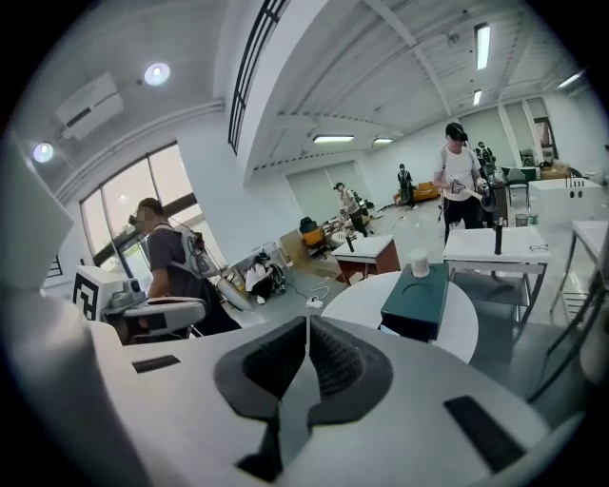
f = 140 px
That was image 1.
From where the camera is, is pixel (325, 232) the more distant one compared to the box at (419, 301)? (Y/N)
Y
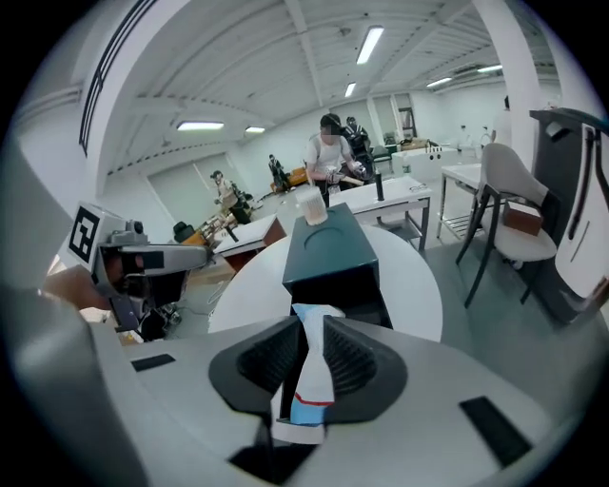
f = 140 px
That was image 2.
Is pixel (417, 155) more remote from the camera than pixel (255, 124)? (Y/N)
N
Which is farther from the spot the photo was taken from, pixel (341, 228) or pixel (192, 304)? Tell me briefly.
Looks like pixel (192, 304).
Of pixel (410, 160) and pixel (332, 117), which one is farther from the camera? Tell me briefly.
I think pixel (410, 160).
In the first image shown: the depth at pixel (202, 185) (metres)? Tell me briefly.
That's 2.93 m.
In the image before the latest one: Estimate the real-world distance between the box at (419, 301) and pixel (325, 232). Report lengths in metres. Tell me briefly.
Just about 4.21 m.
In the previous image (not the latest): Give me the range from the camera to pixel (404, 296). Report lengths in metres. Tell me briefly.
0.35 m from the camera.
